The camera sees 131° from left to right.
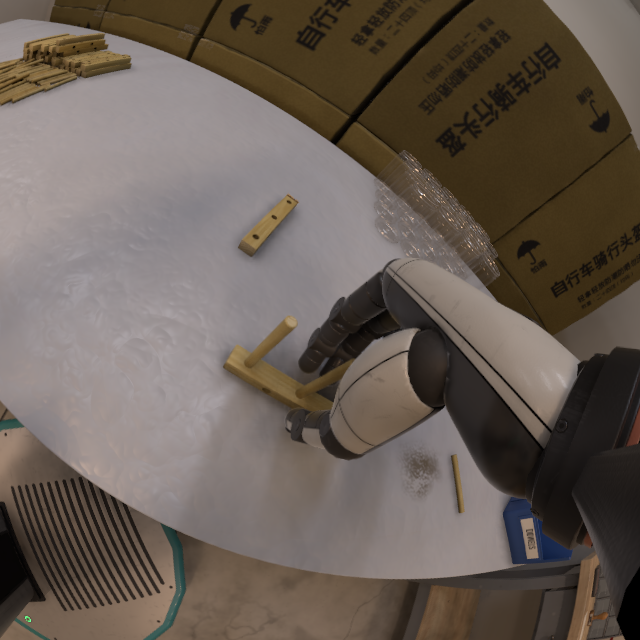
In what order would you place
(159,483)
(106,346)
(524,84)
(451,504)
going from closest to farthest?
(159,483), (106,346), (451,504), (524,84)

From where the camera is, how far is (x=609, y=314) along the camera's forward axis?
1.066m

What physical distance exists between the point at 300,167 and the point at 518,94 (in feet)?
2.074

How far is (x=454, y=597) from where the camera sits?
0.695 meters

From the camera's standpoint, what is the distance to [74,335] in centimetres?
16.1

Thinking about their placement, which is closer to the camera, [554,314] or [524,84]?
[524,84]

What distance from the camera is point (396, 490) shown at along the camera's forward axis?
263 mm

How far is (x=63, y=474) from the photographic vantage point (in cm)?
35.9

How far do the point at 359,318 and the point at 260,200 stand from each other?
0.259m

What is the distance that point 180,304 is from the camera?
0.232 meters

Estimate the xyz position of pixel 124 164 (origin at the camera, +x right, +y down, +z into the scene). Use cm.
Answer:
(-25.0, -19.9, 25.6)

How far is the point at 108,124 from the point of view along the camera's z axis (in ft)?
0.867

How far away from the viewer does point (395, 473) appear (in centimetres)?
27.4

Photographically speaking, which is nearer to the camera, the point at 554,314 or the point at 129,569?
the point at 129,569

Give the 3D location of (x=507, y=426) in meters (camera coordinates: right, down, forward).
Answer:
(0.053, 0.030, 0.063)

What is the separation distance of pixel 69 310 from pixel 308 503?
0.263 metres

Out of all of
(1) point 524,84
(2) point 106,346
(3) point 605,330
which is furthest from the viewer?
(3) point 605,330

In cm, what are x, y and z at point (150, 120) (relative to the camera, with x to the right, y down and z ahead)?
(-28.0, -33.0, 31.8)

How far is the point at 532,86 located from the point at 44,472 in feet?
4.914

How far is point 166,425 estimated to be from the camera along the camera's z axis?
17.9cm

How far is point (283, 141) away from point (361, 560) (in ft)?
2.285

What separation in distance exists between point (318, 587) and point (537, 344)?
3.960ft

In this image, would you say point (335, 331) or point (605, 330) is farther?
point (605, 330)
